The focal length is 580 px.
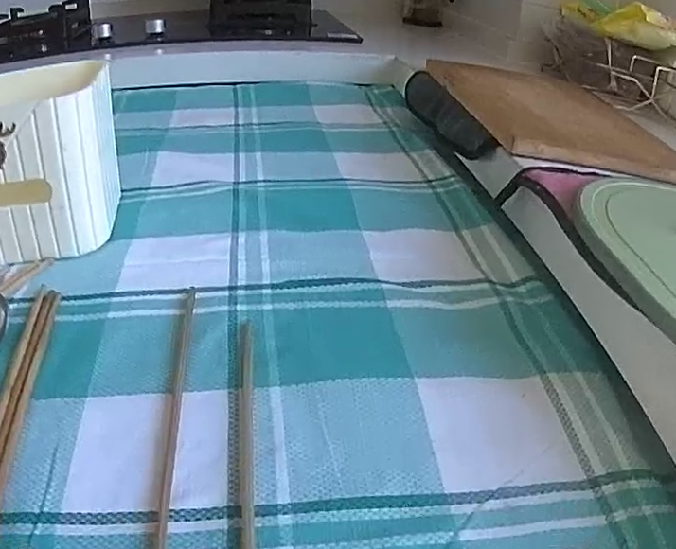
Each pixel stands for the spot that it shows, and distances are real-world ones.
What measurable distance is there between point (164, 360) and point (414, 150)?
39.5cm

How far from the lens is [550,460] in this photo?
27.0 cm

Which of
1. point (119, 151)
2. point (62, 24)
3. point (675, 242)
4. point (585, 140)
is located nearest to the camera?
point (675, 242)

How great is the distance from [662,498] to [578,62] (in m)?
0.719

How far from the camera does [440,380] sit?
0.316m

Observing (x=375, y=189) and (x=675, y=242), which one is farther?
(x=375, y=189)

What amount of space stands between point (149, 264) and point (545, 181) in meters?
0.293

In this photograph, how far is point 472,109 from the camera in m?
0.552

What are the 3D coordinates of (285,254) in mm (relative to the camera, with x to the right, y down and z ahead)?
(-37, -15, 417)

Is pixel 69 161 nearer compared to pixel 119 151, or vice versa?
pixel 69 161

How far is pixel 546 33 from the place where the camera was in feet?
2.763

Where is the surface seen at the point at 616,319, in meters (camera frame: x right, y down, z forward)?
(0.163, 0.020, 0.313)

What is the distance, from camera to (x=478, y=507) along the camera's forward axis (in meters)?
0.244

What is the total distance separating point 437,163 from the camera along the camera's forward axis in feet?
1.914

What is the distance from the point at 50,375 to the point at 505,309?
285mm

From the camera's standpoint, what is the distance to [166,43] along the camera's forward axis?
2.763ft

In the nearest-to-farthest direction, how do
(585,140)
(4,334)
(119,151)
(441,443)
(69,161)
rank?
(441,443)
(4,334)
(69,161)
(585,140)
(119,151)

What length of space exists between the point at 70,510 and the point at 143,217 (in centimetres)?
28.3

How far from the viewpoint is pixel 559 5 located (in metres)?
0.871

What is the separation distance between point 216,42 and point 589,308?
71.4 centimetres

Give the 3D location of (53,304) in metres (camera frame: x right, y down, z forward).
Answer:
(-0.182, 0.014, 0.343)

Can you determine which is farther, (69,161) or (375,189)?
(375,189)

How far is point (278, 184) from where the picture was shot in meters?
0.521
